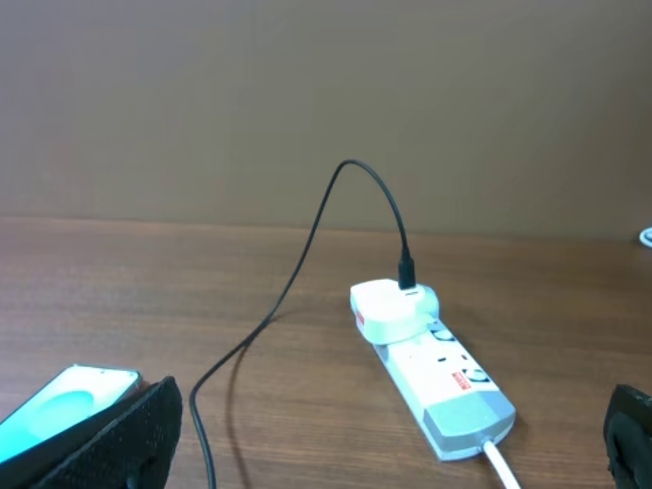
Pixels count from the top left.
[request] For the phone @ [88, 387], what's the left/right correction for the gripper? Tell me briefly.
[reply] The lateral move that lines the hand up with the phone @ [88, 387] is 0.239 m left.
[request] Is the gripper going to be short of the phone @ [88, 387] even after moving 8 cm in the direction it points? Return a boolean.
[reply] True
